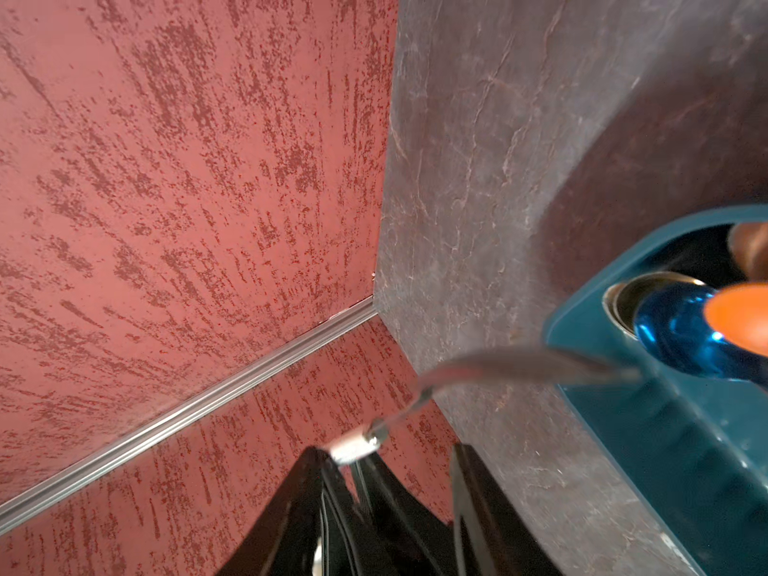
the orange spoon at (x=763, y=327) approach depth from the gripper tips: 4.5 centimetres
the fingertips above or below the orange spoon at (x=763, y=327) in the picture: below
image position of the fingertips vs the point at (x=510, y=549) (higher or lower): higher
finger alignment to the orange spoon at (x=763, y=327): right by 14.8 centimetres; up by 1.6 centimetres
